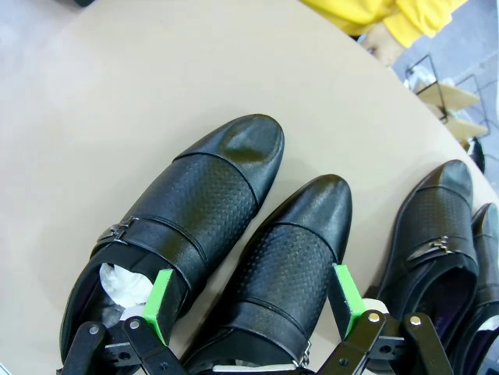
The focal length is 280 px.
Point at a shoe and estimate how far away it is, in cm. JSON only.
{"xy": [296, 243], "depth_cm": 21.6}
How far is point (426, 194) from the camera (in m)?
0.27
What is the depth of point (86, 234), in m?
0.24
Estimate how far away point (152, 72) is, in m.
0.27
